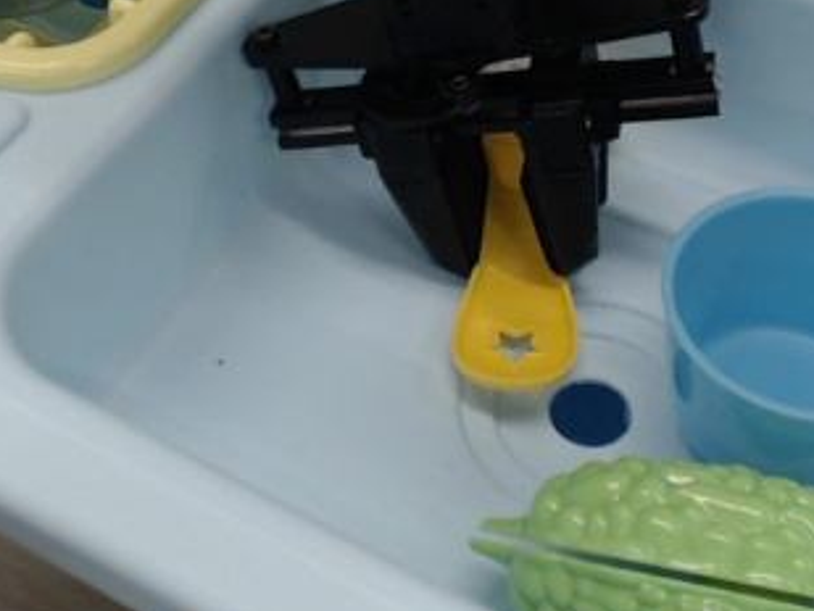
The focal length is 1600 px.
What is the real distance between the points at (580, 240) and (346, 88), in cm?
6.3
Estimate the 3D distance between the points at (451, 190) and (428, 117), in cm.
2.3
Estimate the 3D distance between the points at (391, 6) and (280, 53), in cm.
3.3
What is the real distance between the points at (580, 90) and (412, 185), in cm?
4.5
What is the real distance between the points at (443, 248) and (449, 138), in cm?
2.6
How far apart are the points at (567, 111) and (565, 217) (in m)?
0.031
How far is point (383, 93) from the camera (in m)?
0.353
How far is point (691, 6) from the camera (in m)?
0.327
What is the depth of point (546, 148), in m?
0.343
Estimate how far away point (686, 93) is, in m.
0.339
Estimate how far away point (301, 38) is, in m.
0.353
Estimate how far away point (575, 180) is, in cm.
34.7
